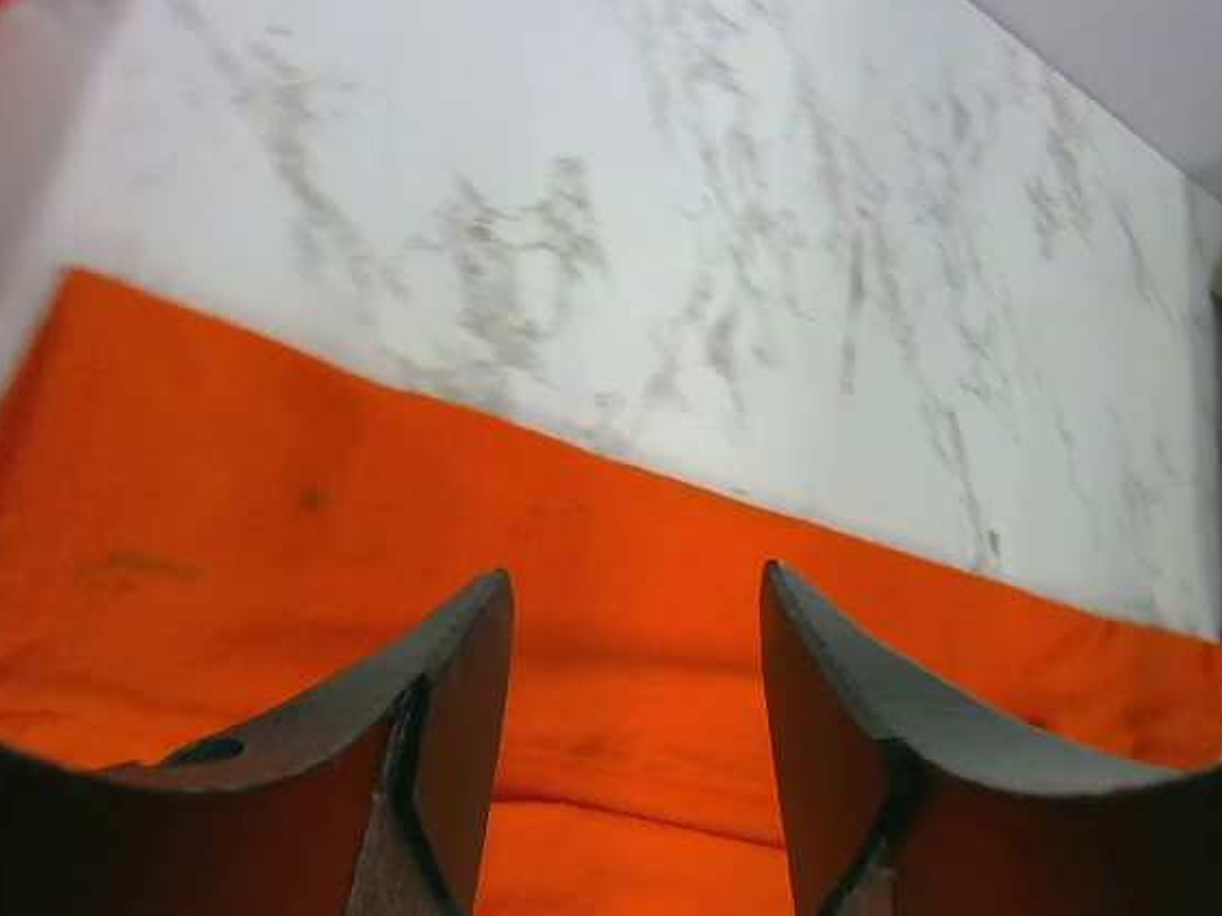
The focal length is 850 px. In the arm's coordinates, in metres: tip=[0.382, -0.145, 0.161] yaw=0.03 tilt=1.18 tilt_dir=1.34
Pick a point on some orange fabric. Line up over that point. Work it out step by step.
Orange fabric: at (198, 515)
Going straight down, the gripper lands at: (397, 629)
Offset right in the image ≈ -0.060 m
Offset up in the image ≈ 0.032 m
Image right, in the arm's axes = (cos(yaw), sin(yaw)) = (cos(0.03), sin(0.03)) = (1.000, 0.030)
Image up, in the arm's axes = (-sin(yaw), cos(yaw)) = (-0.030, 1.000)
Move = offset right × image right + offset up × image up = -0.060 × (1.000, 0.030) + 0.032 × (-0.030, 1.000) = (-0.061, 0.030) m
Goal = tip + move = (0.382, -0.145) + (-0.061, 0.030) = (0.321, -0.115) m
Length of the move = √((-0.061)² + 0.030²) = 0.068 m
Lined up before moving (within 0.02 m)? 0.068 ≥ 0.02, so no
